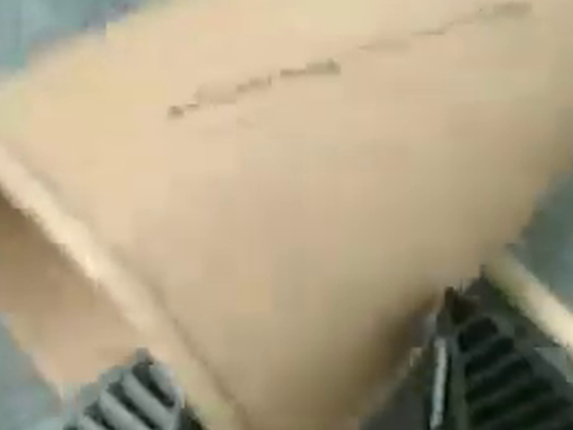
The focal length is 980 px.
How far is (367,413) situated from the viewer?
0.140 metres

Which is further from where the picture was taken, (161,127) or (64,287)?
(64,287)

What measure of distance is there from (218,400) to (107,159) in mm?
31

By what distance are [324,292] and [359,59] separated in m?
0.033

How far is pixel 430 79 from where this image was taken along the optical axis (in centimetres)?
13.9

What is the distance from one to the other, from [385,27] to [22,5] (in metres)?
0.107

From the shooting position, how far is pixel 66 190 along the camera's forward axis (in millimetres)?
111

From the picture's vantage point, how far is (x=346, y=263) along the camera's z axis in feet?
0.419

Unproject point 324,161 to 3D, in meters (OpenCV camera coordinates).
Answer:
(0.005, -0.007, 0.127)

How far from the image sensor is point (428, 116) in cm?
13.8

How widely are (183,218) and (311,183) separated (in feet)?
0.062

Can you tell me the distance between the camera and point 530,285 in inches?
7.14

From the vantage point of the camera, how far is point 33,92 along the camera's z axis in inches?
4.87

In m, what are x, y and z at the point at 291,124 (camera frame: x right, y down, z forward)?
(0.001, -0.012, 0.126)

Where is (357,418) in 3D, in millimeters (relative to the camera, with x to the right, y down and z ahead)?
(10, 28, 137)

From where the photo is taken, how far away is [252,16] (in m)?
0.135

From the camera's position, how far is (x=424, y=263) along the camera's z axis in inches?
5.45

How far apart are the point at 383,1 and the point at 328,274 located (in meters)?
0.042
